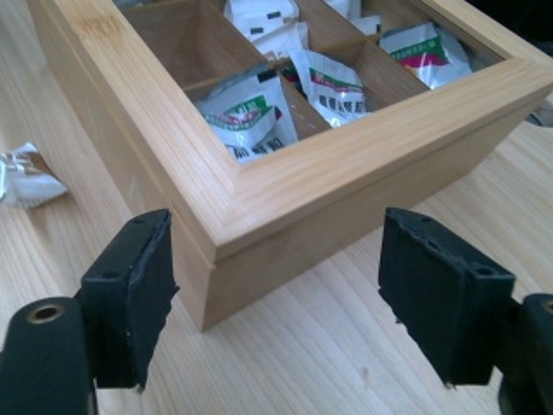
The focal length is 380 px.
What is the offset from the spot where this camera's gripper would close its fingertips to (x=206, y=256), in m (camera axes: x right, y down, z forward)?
(-0.022, 0.010, 0.009)

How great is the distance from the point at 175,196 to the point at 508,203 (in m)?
0.251

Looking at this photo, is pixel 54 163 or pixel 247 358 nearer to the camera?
pixel 247 358

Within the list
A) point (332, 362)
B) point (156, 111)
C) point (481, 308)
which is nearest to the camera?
point (481, 308)

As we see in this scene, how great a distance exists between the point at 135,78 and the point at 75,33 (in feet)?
0.133

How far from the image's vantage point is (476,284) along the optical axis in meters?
0.071

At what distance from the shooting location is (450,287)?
0.076 m

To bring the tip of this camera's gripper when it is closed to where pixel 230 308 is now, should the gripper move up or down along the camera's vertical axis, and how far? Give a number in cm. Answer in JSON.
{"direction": "down", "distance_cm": 4.2}

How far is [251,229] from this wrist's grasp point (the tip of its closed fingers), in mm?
8

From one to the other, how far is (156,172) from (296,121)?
0.077 meters

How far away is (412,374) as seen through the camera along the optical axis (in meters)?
0.195

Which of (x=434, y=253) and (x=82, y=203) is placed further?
(x=82, y=203)

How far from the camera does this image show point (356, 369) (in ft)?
0.622

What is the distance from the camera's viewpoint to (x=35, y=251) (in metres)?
0.185

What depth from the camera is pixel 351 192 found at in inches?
5.61

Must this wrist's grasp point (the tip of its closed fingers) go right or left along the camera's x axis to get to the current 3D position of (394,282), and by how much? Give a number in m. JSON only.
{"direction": "right", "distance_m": 0.030}

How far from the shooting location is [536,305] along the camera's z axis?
6.8cm

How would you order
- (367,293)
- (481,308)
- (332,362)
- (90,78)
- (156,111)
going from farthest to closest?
1. (367,293)
2. (332,362)
3. (90,78)
4. (156,111)
5. (481,308)

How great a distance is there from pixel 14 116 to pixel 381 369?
265 millimetres

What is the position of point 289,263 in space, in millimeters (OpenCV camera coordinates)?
(6, 26, 176)

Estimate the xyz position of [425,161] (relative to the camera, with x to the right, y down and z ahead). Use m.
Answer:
(0.070, -0.022, 0.183)

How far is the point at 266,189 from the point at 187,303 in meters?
0.084

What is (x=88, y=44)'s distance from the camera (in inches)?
5.87

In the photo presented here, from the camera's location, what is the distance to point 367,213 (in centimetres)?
19.3

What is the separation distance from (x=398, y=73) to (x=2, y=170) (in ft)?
0.695

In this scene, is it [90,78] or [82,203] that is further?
[82,203]

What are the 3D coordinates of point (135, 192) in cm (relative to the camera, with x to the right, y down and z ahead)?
(-6.8, -0.7, 17.5)
